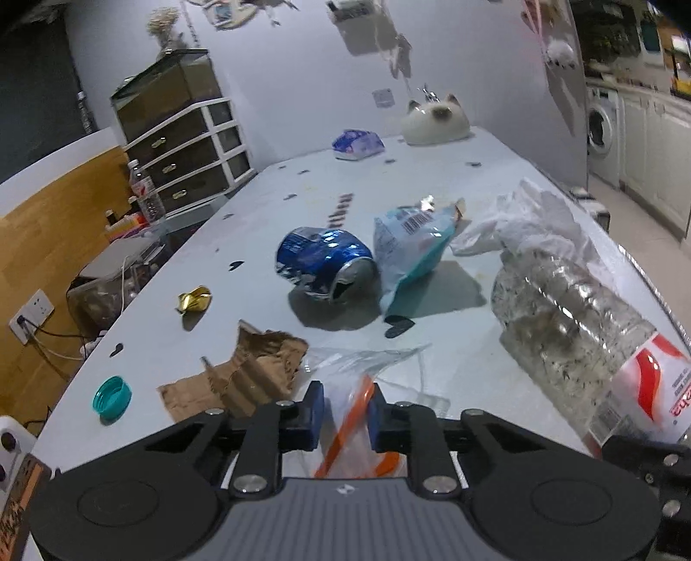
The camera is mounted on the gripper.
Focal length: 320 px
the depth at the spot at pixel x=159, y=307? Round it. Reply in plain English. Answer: Looking through the camera, the spot at pixel x=159, y=307 is about 0.42 meters away.
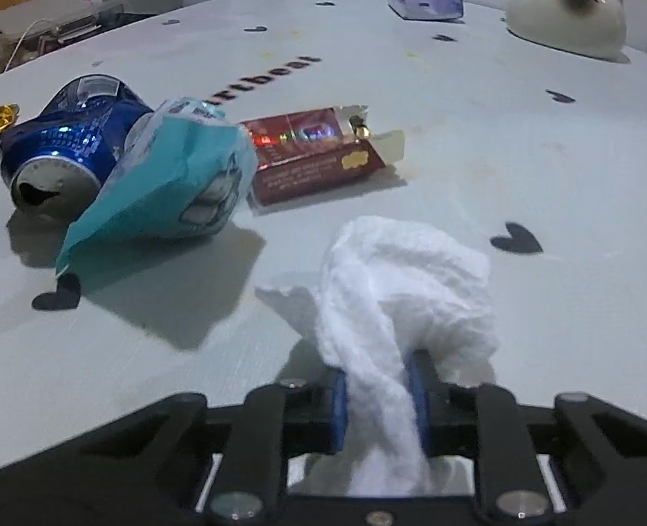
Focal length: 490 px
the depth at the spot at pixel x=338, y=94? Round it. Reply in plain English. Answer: Looking through the camera, the spot at pixel x=338, y=94 is about 0.39 meters away.
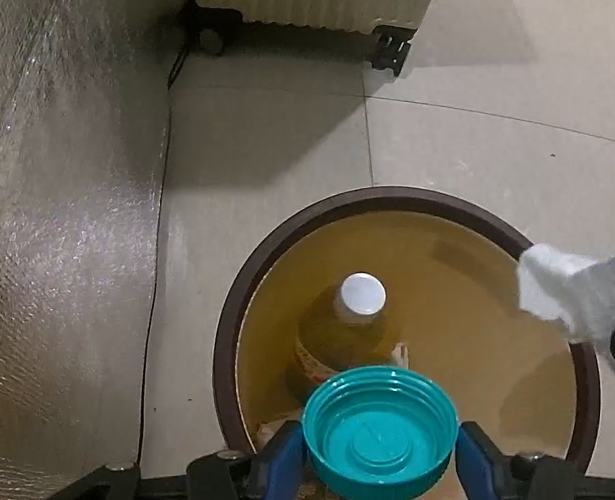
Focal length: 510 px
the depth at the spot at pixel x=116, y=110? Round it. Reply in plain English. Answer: Looking through the camera, the spot at pixel x=116, y=110 is about 0.40 meters away.
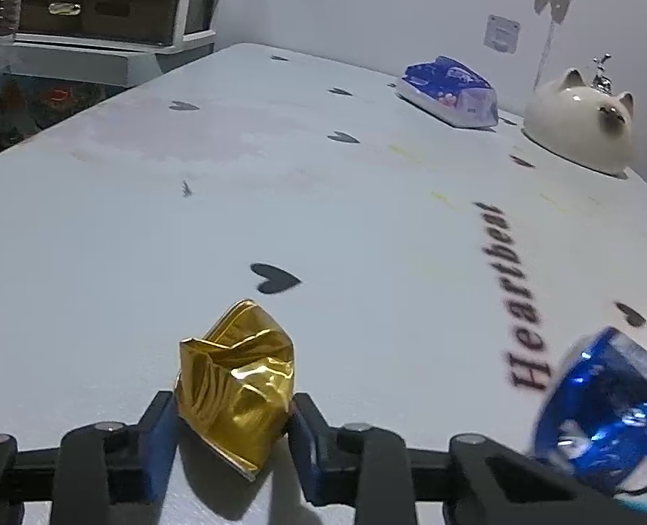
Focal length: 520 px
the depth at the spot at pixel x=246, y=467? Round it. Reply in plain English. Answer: Looking through the camera, the spot at pixel x=246, y=467 is about 0.14 meters away.
